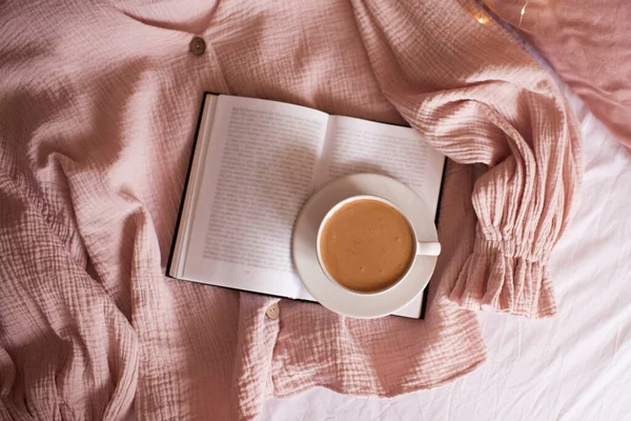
[request] Quick check: how far is pixel (169,332) from the open book near (278,186)? Tell me briefly.
[reply] Just about 18.9 cm.
[request] What's the depth of the white saucer in this frame? Answer in a sentence.
[reply] It's 80.2 cm away.
[request] Say the depth of the open book. Tell me briefly.
[reply] Around 83.1 cm.
[request] How far off is the white coffee cup from whoever took this picture? Tell me briefly.
[reply] 78.3 cm.
